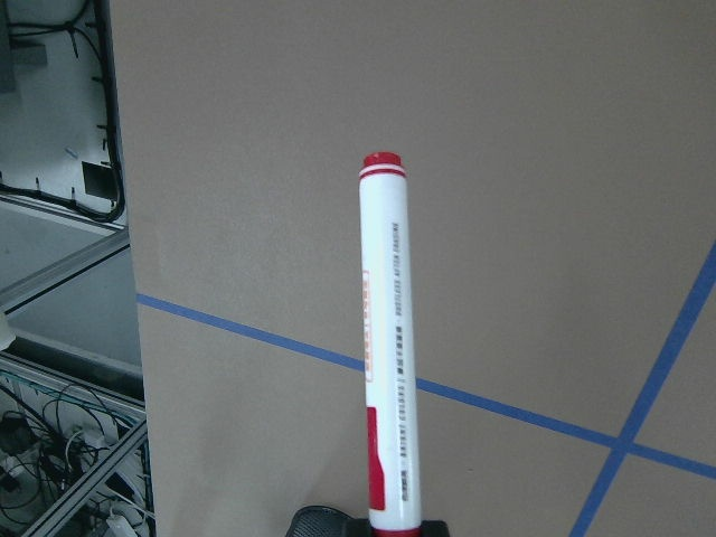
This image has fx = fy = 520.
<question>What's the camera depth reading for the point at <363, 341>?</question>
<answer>39.6 cm</answer>
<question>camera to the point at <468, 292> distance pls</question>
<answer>35.1 cm</answer>
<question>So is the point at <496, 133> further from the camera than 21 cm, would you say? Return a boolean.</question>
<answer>true</answer>
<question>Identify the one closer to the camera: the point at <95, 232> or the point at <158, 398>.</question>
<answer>the point at <158, 398></answer>
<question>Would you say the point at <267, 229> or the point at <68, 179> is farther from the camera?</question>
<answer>the point at <68, 179></answer>
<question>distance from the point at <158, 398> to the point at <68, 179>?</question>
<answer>119.8 cm</answer>
